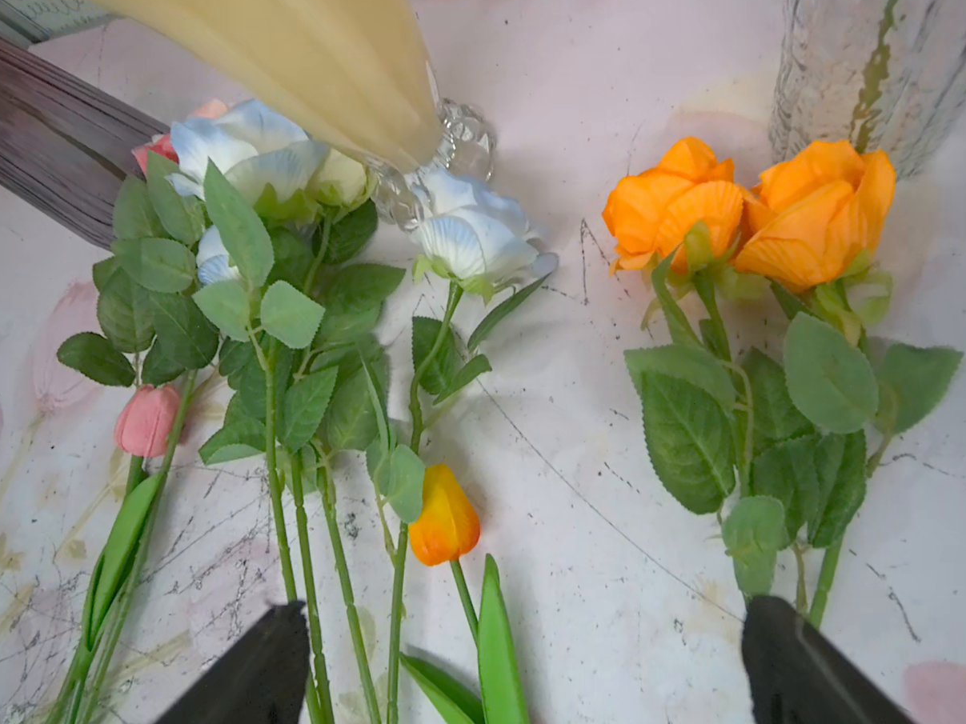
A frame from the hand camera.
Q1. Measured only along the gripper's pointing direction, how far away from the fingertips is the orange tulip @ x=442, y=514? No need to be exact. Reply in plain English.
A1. Counting only the direction the gripper points, the orange tulip @ x=442, y=514 is ahead of the jaw tips by 13 centimetres.

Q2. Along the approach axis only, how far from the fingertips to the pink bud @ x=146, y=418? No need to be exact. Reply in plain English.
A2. The forward distance from the fingertips along the tool axis to the pink bud @ x=146, y=418 is 21 centimetres.

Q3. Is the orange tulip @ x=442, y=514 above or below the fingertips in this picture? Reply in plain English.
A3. The orange tulip @ x=442, y=514 appears above the fingertips in the picture.

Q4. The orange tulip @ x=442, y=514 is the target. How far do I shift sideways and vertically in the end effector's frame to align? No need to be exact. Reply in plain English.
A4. Aligning the claw with the orange tulip @ x=442, y=514 in the gripper's own frame takes 4 centimetres left and 11 centimetres down.

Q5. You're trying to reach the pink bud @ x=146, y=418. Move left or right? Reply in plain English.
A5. Compared with the jaws, the pink bud @ x=146, y=418 is off to the left.

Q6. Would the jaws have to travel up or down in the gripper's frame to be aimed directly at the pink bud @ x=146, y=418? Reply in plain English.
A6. For pointing at the pink bud @ x=146, y=418, the required vertical shift in the gripper's own frame is down.

